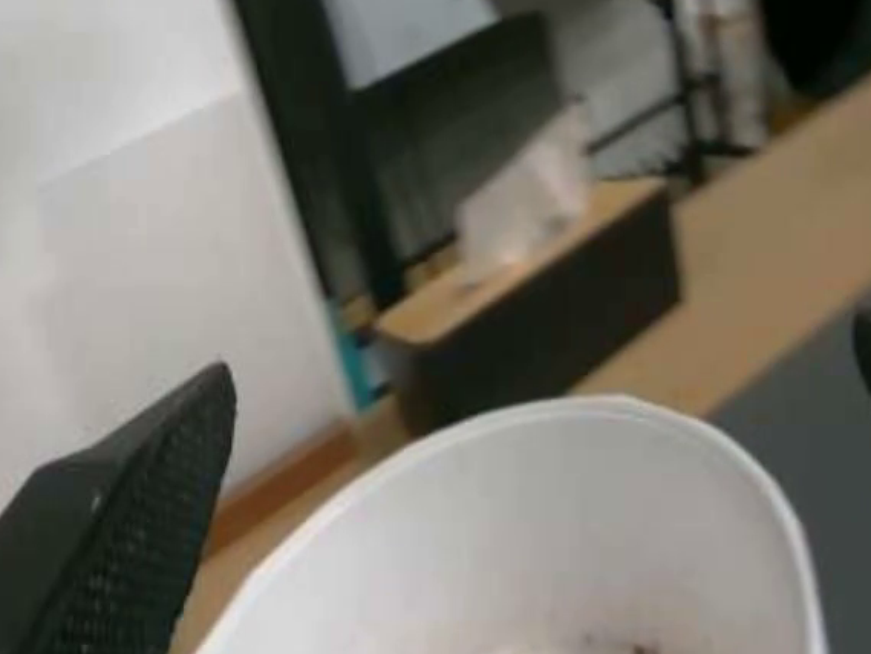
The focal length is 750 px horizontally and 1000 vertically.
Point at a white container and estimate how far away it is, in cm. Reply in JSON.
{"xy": [547, 624], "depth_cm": 34.3}
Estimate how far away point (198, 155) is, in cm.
54.6
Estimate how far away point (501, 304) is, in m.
0.50
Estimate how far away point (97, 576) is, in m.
0.08
